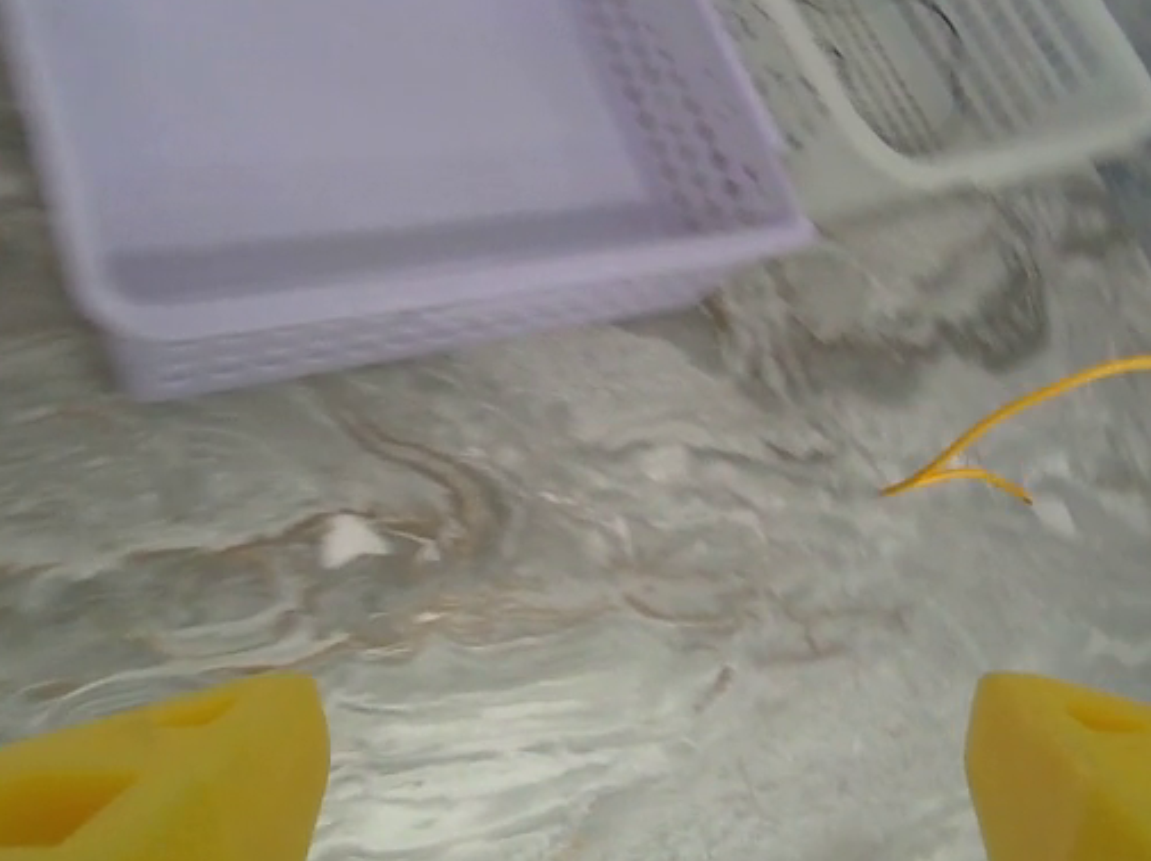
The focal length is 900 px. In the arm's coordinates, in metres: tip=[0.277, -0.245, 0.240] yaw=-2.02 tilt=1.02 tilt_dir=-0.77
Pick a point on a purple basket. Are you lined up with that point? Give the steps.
Purple basket: at (466, 297)
Spot straight below the gripper: (310, 819)
Error right in the image ≈ 0.010 m
Error up in the image ≈ 0.139 m
Image right, in the arm's axes = (cos(yaw), sin(yaw)) = (cos(-2.02), sin(-2.02)) = (-0.434, -0.901)
Image up, in the arm's axes = (-sin(yaw), cos(yaw)) = (0.901, -0.434)
Move = error right * image right + error up * image up = 0.010 * (-0.434, -0.901) + 0.139 * (0.901, -0.434) = (0.121, -0.069) m
Goal = tip + move = (0.277, -0.245) + (0.121, -0.069) = (0.398, -0.314) m
Distance to move = sqrt(0.121^2 + (-0.069)^2) = 0.139 m
Lined up (within 0.02 m)? 0.139 >= 0.02, so no
